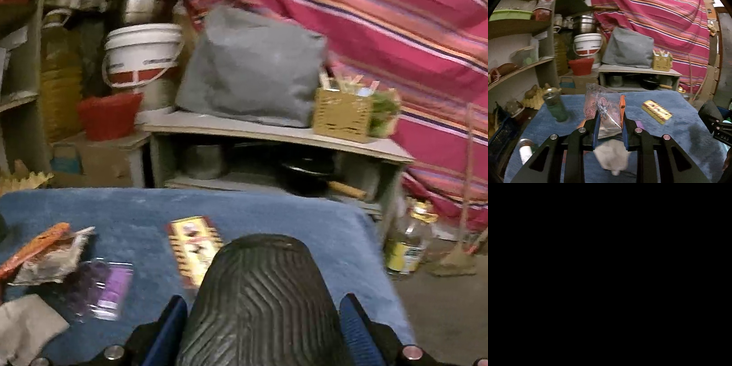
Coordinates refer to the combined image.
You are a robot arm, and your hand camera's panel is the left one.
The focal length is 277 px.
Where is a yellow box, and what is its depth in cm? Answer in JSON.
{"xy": [189, 244], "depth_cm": 31.1}
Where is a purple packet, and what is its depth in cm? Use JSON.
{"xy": [109, 289], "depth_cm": 25.8}
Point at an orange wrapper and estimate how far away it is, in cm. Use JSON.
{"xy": [32, 251], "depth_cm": 25.6}
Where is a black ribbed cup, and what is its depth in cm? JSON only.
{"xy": [261, 325], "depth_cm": 9.2}
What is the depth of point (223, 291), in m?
0.101
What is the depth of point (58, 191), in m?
0.408
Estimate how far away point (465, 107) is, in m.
0.915
